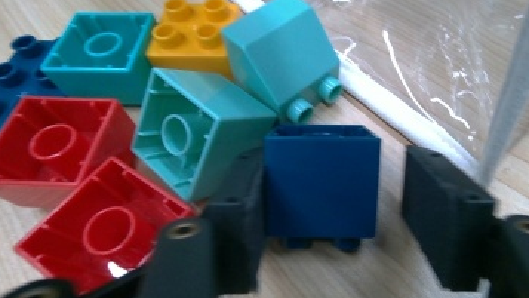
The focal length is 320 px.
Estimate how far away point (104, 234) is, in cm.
8.7
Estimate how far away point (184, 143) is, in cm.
10.6
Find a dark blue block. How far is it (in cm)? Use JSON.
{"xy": [322, 157], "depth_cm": 7.8}
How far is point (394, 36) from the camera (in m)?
0.152
